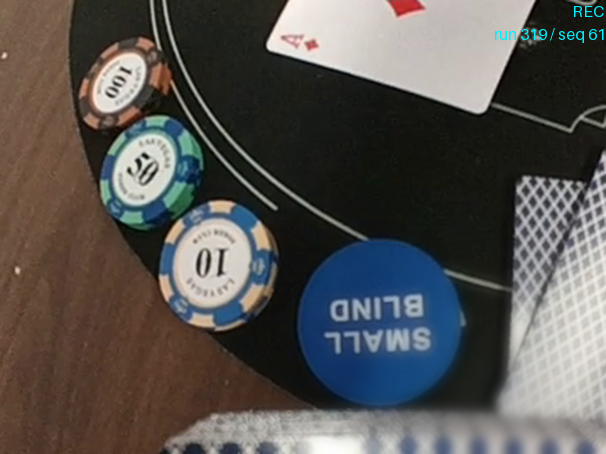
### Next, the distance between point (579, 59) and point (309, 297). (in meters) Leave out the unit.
0.116

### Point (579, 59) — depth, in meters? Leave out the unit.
0.164

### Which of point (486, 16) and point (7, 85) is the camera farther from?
point (7, 85)

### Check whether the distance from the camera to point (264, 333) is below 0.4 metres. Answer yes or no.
yes

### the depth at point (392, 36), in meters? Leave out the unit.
0.189

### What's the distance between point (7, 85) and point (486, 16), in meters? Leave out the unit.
0.228

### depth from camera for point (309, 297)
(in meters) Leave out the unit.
0.169

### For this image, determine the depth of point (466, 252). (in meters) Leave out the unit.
0.161

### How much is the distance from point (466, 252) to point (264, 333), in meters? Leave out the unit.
0.067

